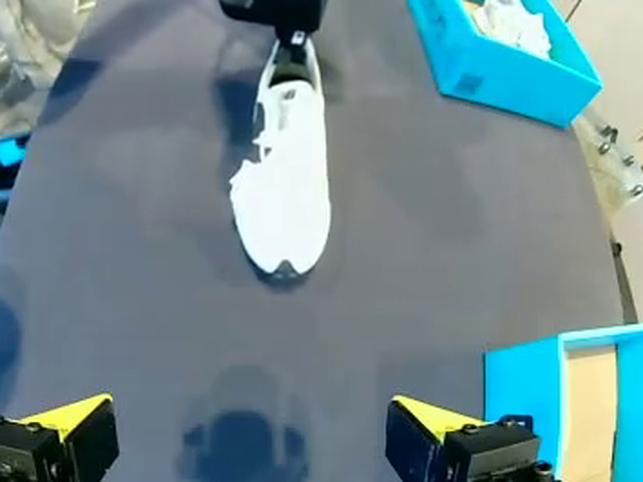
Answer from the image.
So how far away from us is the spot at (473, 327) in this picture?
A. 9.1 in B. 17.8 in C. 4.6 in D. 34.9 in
B.

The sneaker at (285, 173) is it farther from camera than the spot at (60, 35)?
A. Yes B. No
B.

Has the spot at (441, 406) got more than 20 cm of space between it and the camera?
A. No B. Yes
B.

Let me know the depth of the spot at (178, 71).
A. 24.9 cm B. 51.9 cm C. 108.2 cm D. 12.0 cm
B.

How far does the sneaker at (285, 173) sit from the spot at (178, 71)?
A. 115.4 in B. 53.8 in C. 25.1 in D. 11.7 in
D.

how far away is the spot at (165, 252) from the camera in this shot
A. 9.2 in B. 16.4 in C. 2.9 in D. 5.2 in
B.

